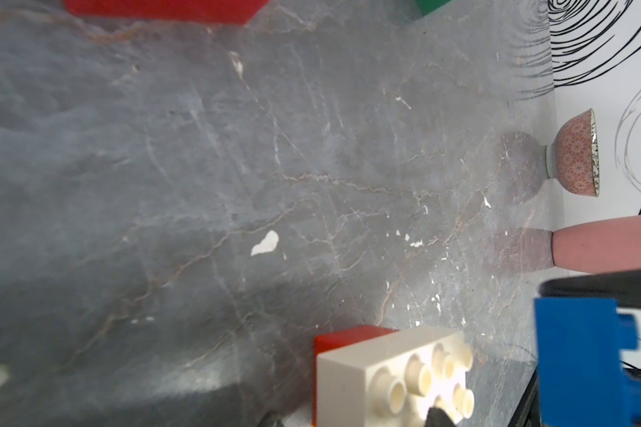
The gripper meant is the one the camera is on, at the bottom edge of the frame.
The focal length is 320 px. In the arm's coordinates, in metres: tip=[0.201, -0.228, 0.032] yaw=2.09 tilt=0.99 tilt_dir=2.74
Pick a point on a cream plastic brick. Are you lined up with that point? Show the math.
Cream plastic brick: pixel (369, 394)
Spot straight below the gripper: (351, 419)
Error right in the picture ≈ -0.007 m (measured in the arm's xy plane; from this camera angle, the point appears right of the landing spot)
Error up in the picture ≈ 0.012 m
Picture right, in the arm's axes = (cos(yaw), sin(yaw)) = (cos(2.09), sin(2.09)) = (-0.496, 0.868)
Picture up, in the arm's axes = (-sin(yaw), cos(yaw)) = (-0.868, -0.496)
Move = error right × picture right + error up × picture up = -0.007 × (-0.496, 0.868) + 0.012 × (-0.868, -0.496) = (-0.007, -0.012) m
Goal = tip + move = (0.201, -0.228) + (-0.007, -0.012) = (0.194, -0.240) m
Distance to move = √((-0.007)² + (-0.012)²) = 0.014 m
Lined up (within 0.02 m)? 0.014 < 0.02, so yes
